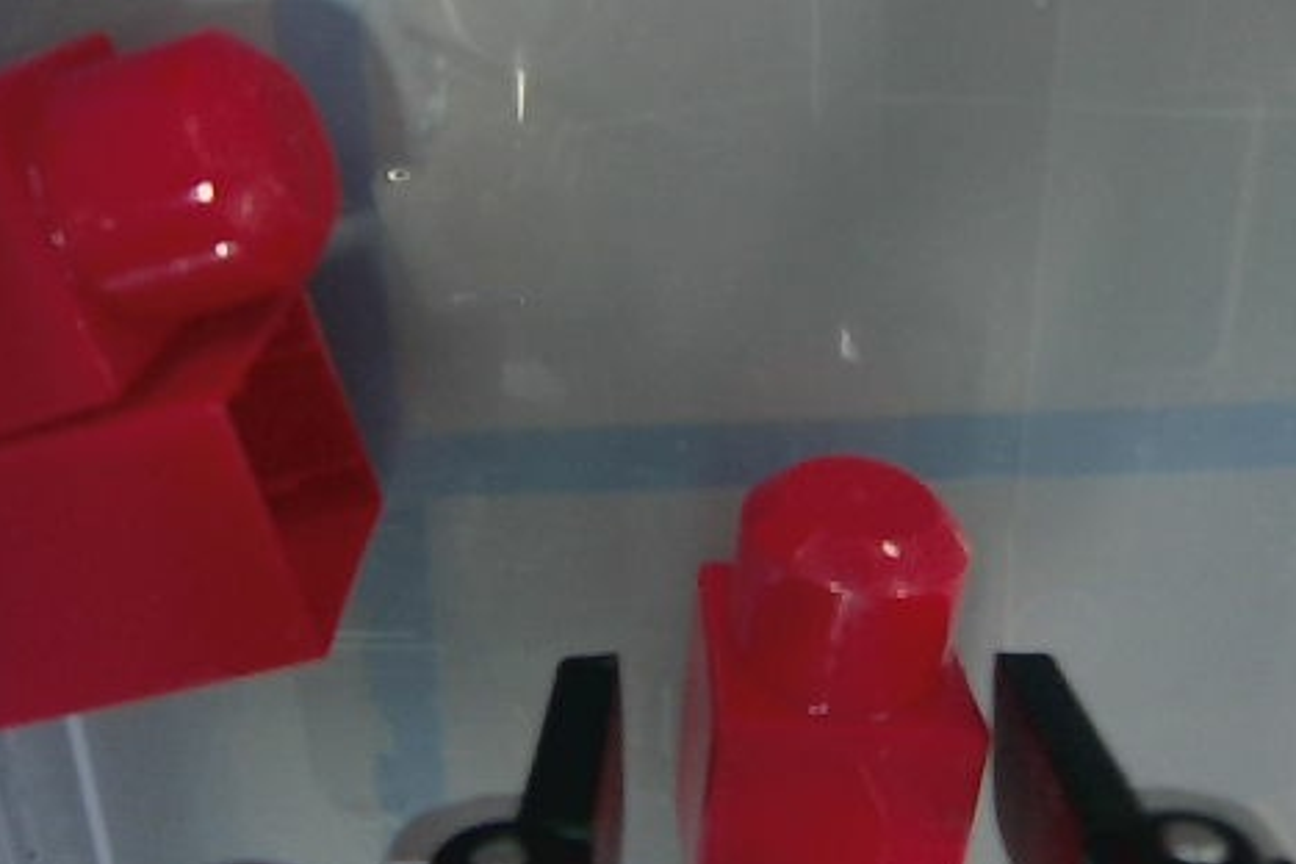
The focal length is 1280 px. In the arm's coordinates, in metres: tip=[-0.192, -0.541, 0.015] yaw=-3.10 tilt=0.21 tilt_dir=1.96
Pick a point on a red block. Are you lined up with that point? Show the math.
Red block: pixel (98, 491)
Where the gripper would land: (804, 728)
Offset right in the picture ~ -0.071 m
Offset up in the picture ~ 0.047 m
Picture right, in the arm's axes = (cos(yaw), sin(yaw)) = (cos(-3.10), sin(-3.10)) = (-0.999, -0.042)
Picture up, in the arm's axes = (-sin(yaw), cos(yaw)) = (0.042, -0.999)
Move = offset right * picture right + offset up * picture up = -0.071 * (-0.999, -0.042) + 0.047 * (0.042, -0.999) = (0.073, -0.044) m
Target = tip + move = (-0.192, -0.541) + (0.073, -0.044) = (-0.119, -0.585) m
Length of the move = sqrt(0.073**2 + (-0.044)**2) = 0.085 m
Lined up (within 0.02 m)? 0.085 >= 0.02, so no
